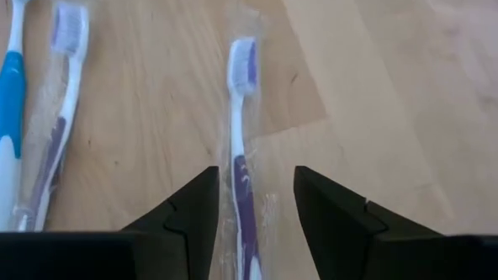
<question>To swap the wrapped purple-and-white toothbrush seen at 237,121 and the blue-and-white toothbrush seen at 6,121, which way should someone at the camera slide the blue-and-white toothbrush seen at 6,121, left or right?</question>
<answer>right</answer>
<question>Name the side of the blue-and-white toothbrush seen at 6,121 where the wrapped purple-and-white toothbrush seen at 237,121 is, left or right.</question>
<answer>right</answer>
